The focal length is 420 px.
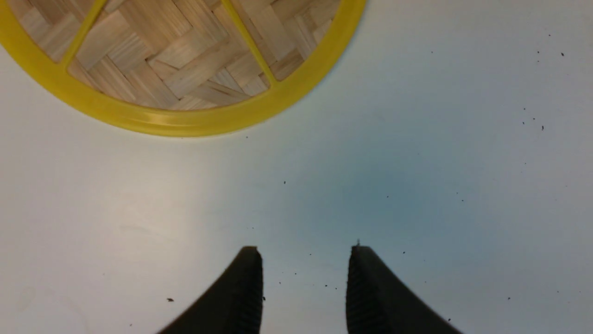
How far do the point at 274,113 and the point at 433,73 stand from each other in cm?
10.4

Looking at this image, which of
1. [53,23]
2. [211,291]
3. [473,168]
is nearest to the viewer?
[211,291]

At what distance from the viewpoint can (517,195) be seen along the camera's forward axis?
0.905ft

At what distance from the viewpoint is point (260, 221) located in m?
0.25

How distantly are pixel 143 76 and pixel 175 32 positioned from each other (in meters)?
0.03

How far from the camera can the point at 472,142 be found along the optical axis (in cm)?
27.0

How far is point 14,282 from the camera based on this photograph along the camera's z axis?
227 millimetres

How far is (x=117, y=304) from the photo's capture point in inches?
9.30

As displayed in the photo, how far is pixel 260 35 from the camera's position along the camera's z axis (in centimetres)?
23.3

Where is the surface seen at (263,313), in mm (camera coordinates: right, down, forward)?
(-20, 84, 250)

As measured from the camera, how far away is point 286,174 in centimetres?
25.0

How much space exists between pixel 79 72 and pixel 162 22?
50 millimetres

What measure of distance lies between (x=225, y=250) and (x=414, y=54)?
16.7 centimetres

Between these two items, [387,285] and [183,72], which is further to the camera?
[183,72]

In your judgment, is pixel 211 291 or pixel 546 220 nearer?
pixel 211 291

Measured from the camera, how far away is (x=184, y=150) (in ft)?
0.79

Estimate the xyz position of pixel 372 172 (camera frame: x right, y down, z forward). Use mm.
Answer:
(46, 0, 259)

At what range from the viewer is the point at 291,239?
9.91 inches

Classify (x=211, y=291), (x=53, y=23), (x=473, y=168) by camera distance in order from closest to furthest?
(x=211, y=291)
(x=53, y=23)
(x=473, y=168)

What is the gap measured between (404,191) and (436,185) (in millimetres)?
22

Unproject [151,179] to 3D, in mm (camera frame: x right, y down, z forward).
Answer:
(-83, 4, 237)

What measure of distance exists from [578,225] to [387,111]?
0.15 meters

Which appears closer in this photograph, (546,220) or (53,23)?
(53,23)
